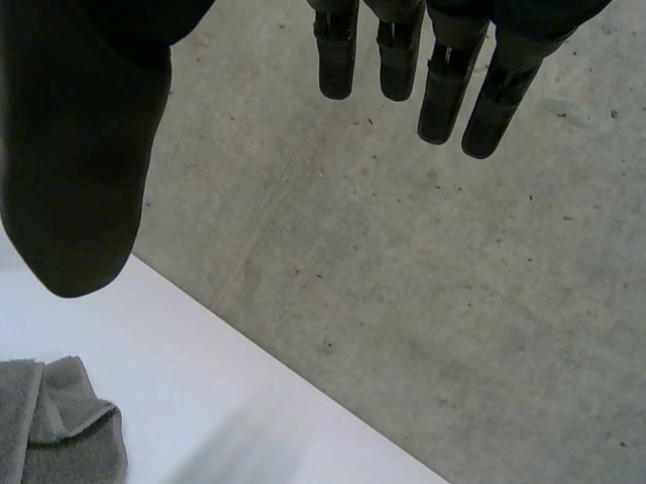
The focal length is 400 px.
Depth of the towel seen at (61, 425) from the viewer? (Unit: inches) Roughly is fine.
12 inches
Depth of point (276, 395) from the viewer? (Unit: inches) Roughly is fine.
24 inches
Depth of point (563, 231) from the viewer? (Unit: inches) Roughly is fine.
22 inches
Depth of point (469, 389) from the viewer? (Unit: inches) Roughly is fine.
24 inches
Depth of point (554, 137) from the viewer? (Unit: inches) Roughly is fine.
22 inches
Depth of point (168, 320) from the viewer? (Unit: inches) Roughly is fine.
25 inches
